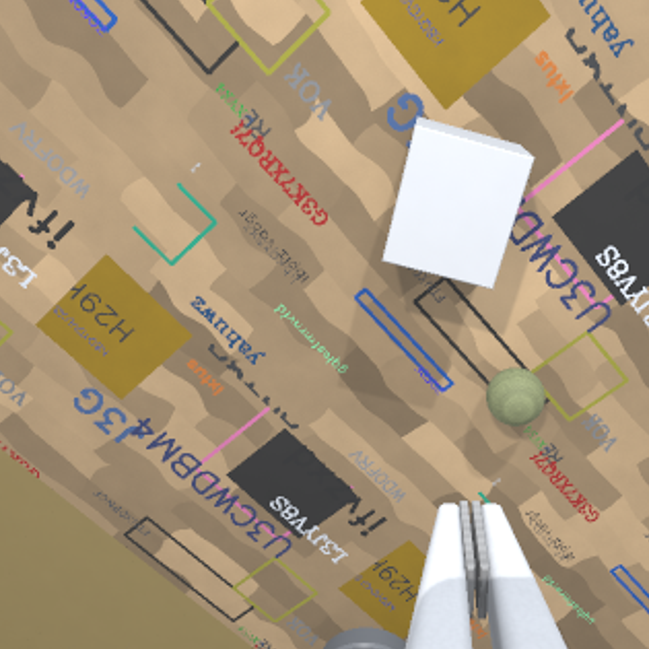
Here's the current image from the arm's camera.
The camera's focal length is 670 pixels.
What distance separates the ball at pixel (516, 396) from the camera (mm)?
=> The ball at pixel (516, 396) has a depth from the camera of 449 mm.
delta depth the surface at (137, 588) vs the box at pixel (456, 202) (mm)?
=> Subtracting the depth of the box at pixel (456, 202) from that of the surface at (137, 588) gives 1228 mm.
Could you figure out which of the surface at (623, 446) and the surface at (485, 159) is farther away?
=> Ranking the surface at (623, 446) and the surface at (485, 159) by depth, the farther comes out as the surface at (623, 446).
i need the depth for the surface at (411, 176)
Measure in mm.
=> Seen from the camera, the surface at (411, 176) lies at a depth of 381 mm.
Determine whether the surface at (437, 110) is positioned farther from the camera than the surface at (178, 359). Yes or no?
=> no
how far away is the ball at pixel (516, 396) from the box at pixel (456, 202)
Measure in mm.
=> Taking depth into account, the box at pixel (456, 202) and the ball at pixel (516, 396) are 149 mm apart.
